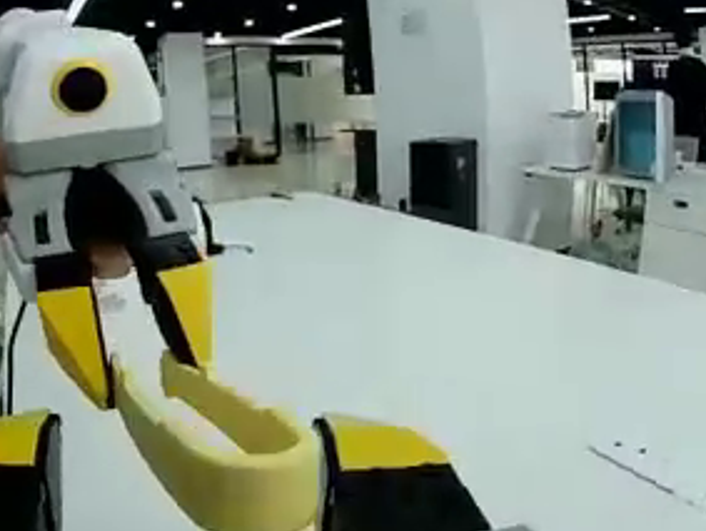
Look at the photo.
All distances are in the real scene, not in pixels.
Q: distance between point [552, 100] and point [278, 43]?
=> 3.26 m.
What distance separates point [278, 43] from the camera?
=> 5.28 m.
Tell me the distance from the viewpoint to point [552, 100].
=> 3.20 m.
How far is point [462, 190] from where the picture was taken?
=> 2.95 m.
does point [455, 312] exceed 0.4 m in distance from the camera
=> Yes.
